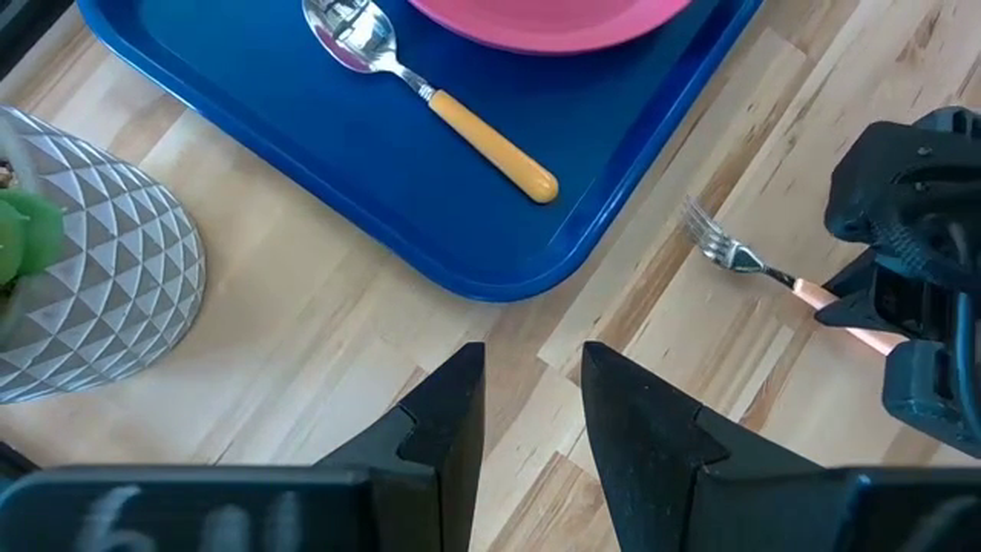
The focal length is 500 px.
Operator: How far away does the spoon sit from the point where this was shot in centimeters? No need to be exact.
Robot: 30 centimetres
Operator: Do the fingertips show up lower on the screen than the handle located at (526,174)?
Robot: yes
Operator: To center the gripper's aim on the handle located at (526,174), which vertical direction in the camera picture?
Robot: up
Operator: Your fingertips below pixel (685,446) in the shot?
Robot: no
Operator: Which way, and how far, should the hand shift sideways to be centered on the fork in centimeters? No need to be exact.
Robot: 14 centimetres to the right
